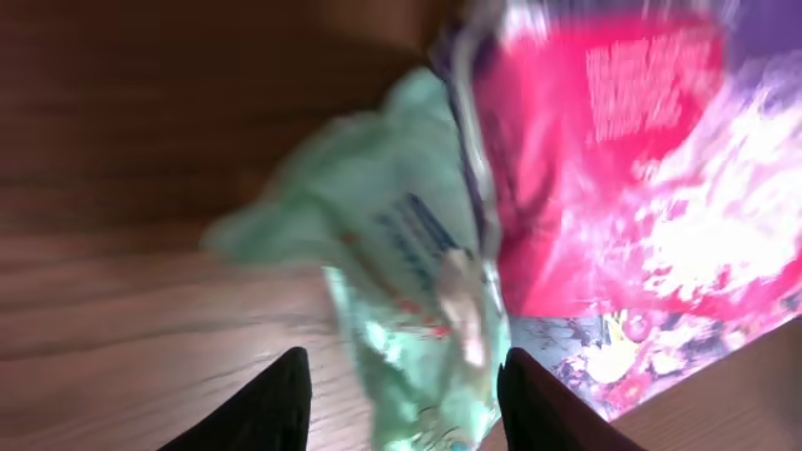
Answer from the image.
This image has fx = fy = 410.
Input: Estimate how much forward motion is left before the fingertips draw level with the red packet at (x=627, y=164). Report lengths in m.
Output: 0.02 meters
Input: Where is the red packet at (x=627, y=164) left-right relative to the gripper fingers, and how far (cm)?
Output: right 5 centimeters
